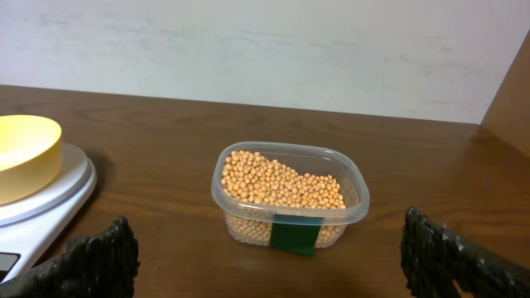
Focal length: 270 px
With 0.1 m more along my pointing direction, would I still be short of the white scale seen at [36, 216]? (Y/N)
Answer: Y.
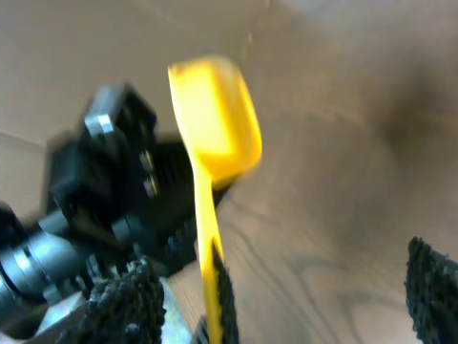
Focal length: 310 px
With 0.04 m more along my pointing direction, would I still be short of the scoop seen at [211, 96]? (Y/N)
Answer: Y.
